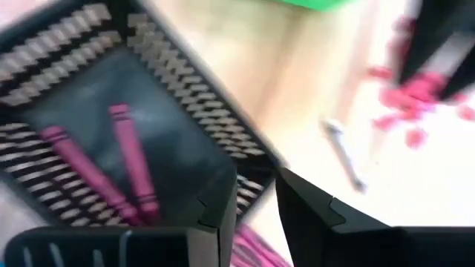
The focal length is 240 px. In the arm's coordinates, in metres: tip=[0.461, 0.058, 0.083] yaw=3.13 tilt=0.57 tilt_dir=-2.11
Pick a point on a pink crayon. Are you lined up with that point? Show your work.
Pink crayon: at (124, 125)
Going straight down, the gripper lands at: (216, 171)
Error right in the image ~ -0.069 m
Error up in the image ~ 0.032 m
Image right, in the arm's axes = (cos(yaw), sin(yaw)) = (cos(3.13), sin(3.13)) = (-1.000, 0.012)
Image up, in the arm's axes = (-sin(yaw), cos(yaw)) = (-0.012, -1.000)
Move = error right * image right + error up * image up = -0.069 * (-1.000, 0.012) + 0.032 * (-0.012, -1.000) = (0.069, -0.033) m
New position = tip + move = (0.461, 0.058) + (0.069, -0.033) = (0.530, 0.025) m
Distance to move = sqrt(0.069**2 + (-0.033)**2) = 0.076 m
Lined up (within 0.02 m)? 0.076 >= 0.02, so no
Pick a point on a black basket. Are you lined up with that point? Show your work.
Black basket: at (94, 55)
Going straight down, the gripper lands at: (216, 171)
Error right in the image ~ -0.090 m
Error up in the image ~ 0.077 m
Image right, in the arm's axes = (cos(yaw), sin(yaw)) = (cos(3.13), sin(3.13)) = (-1.000, 0.012)
Image up, in the arm's axes = (-sin(yaw), cos(yaw)) = (-0.012, -1.000)
Move = error right * image right + error up * image up = -0.090 * (-1.000, 0.012) + 0.077 * (-0.012, -1.000) = (0.089, -0.078) m
New position = tip + move = (0.461, 0.058) + (0.089, -0.078) = (0.550, -0.020) m
Distance to move = sqrt(0.089**2 + (-0.078)**2) = 0.118 m
Lined up (within 0.02 m)? 0.118 >= 0.02, so no
